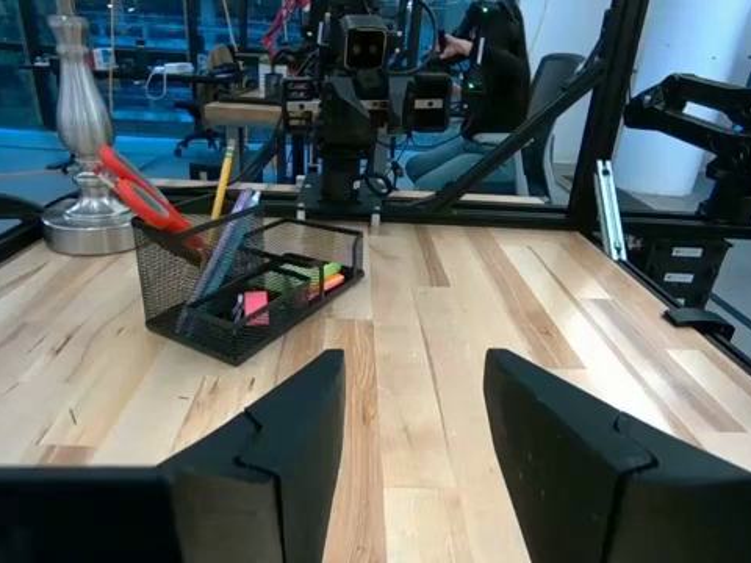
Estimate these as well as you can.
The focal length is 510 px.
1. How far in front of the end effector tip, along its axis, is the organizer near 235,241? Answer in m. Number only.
0.332
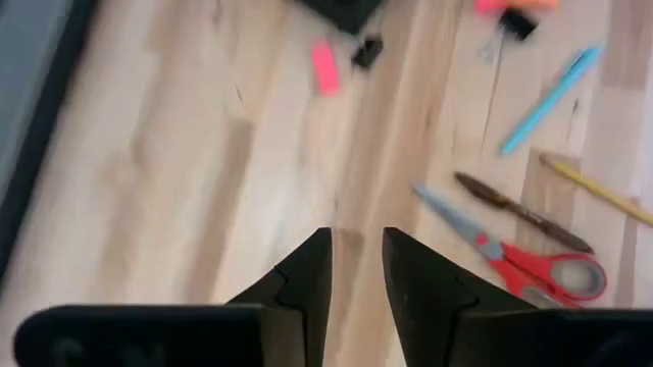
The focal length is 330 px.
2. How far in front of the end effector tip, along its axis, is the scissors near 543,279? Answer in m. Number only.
0.145
